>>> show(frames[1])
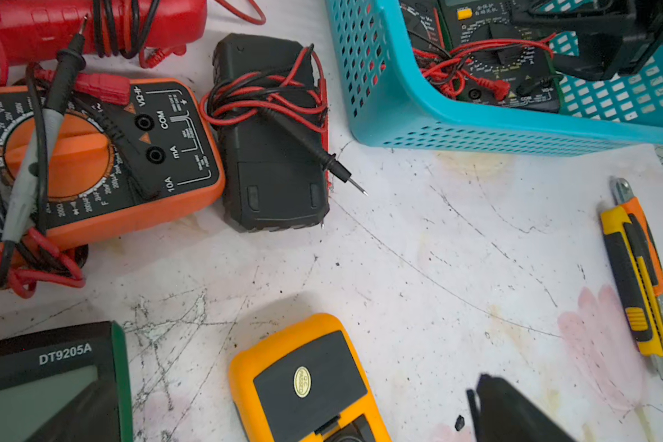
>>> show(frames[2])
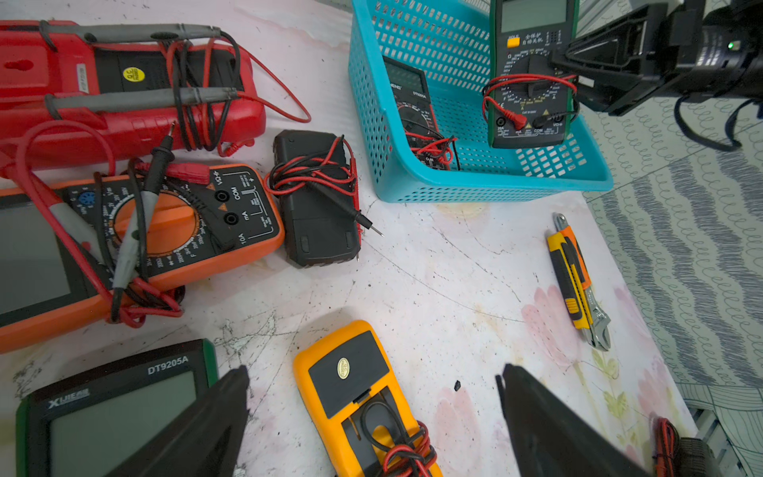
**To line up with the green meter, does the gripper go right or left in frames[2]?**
left

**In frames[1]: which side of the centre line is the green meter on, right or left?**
left

